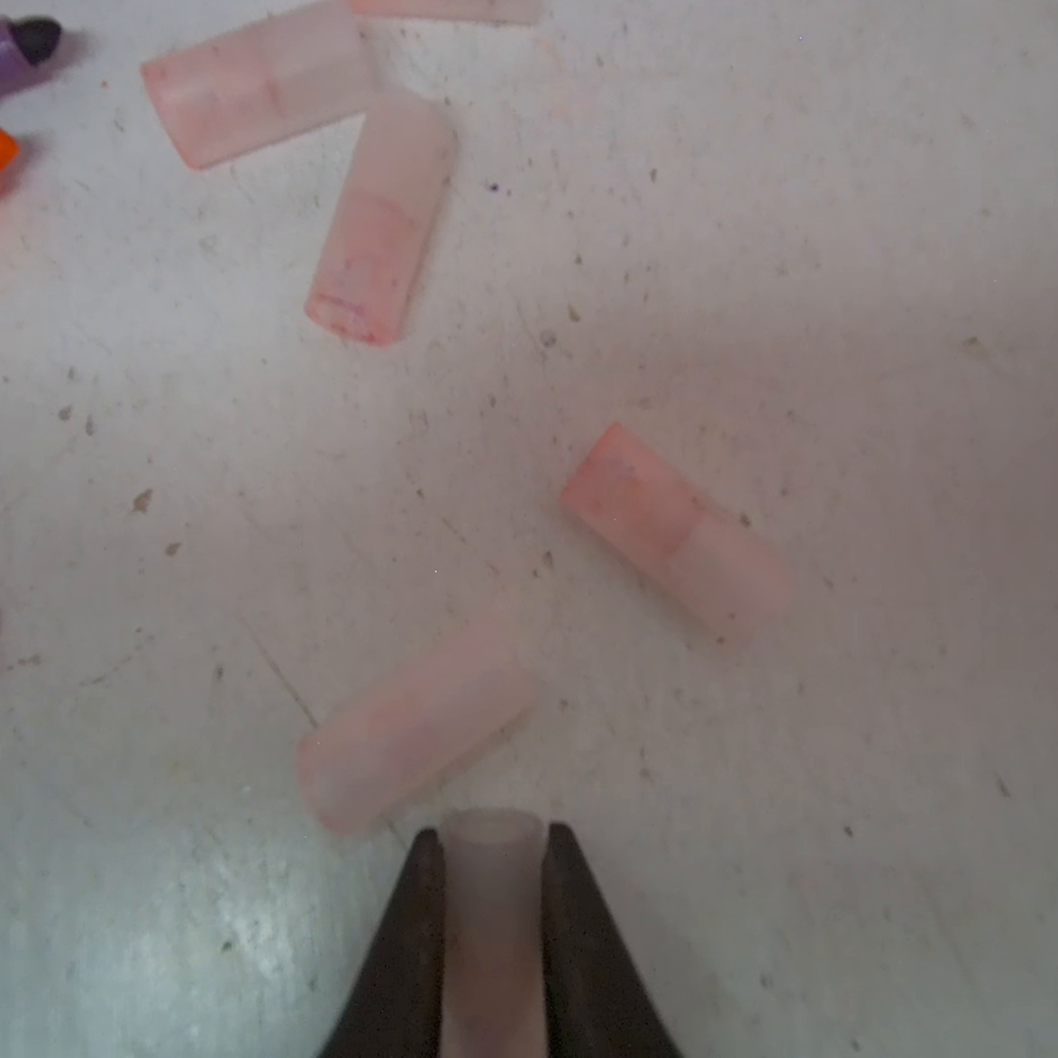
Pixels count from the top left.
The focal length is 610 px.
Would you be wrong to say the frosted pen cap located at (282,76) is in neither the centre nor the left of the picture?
Yes.

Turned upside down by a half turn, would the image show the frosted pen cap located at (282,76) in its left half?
No.

